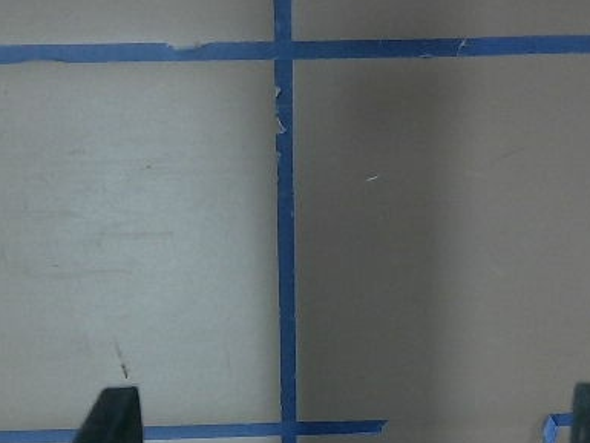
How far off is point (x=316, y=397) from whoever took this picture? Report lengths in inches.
17.9 in
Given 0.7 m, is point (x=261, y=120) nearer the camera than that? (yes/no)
yes
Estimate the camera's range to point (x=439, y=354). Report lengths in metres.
0.449 m
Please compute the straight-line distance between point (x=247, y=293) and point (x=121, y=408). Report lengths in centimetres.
30.2 cm
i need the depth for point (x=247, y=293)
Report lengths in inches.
17.1 in
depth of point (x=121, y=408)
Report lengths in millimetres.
133 mm
